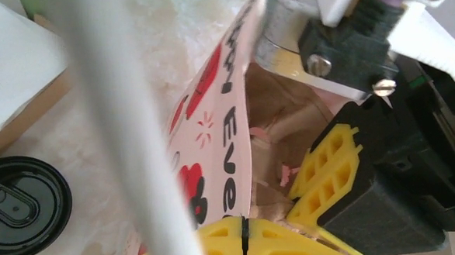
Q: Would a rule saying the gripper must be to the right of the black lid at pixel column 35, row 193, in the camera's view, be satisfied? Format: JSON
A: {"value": "yes"}
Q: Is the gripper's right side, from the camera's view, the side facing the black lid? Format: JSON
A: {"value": "no"}
